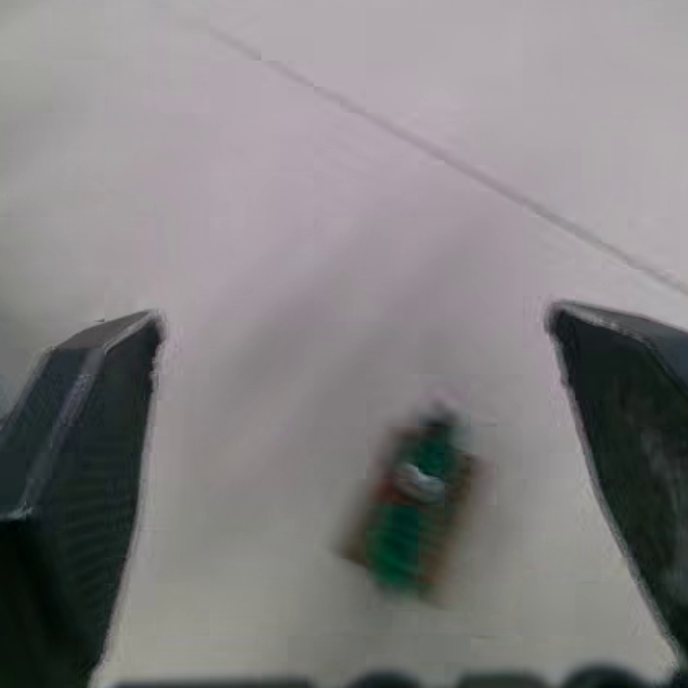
1. Can you tell how far the green strip is from the camera?
153 millimetres
2. Any idea how wide the green strip is?
21 millimetres
3. What does the green strip measure lengthwise?
46 millimetres
